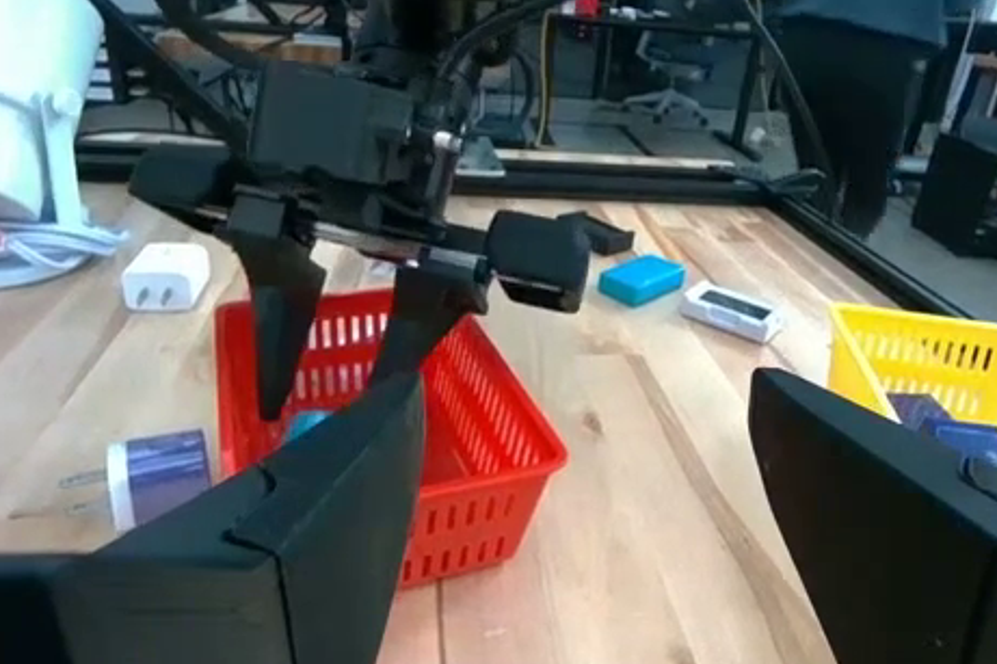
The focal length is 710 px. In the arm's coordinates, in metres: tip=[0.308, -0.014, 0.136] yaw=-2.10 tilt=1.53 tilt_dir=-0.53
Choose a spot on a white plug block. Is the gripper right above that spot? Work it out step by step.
White plug block: pixel (167, 271)
Where the gripper would land: below the image
Offset right in the image ≈ -0.229 m
Offset up in the image ≈ 0.299 m
Image right, in the arm's axes = (cos(yaw), sin(yaw)) = (cos(-2.10), sin(-2.10)) = (-0.505, -0.863)
Image up, in the arm's axes = (-sin(yaw), cos(yaw)) = (0.863, -0.505)
Move = offset right × image right + offset up × image up = -0.229 × (-0.505, -0.863) + 0.299 × (0.863, -0.505) = (0.374, 0.047) m
Target = tip + move = (0.308, -0.014) + (0.374, 0.047) = (0.682, 0.033) m
Distance to move = √(0.374² + 0.047²) = 0.377 m
Lined up (within 0.02 m)? 0.377 ≥ 0.02, so no
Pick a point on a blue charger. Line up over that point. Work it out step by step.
Blue charger: pixel (643, 280)
Where the gripper would land: below the image
Offset right in the image ≈ 0.070 m
Offset up in the image ≈ 0.373 m
Image right, in the arm's axes = (cos(yaw), sin(yaw)) = (cos(-2.10), sin(-2.10)) = (-0.505, -0.863)
Image up, in the arm's axes = (-sin(yaw), cos(yaw)) = (0.863, -0.505)
Move = offset right × image right + offset up × image up = 0.070 × (-0.505, -0.863) + 0.373 × (0.863, -0.505) = (0.287, -0.249) m
Target = tip + move = (0.308, -0.014) + (0.287, -0.249) = (0.595, -0.263) m
Distance to move = √(0.287² + (-0.249)²) = 0.380 m
Lined up before the move (within 0.02 m)? 0.380 ≥ 0.02, so no
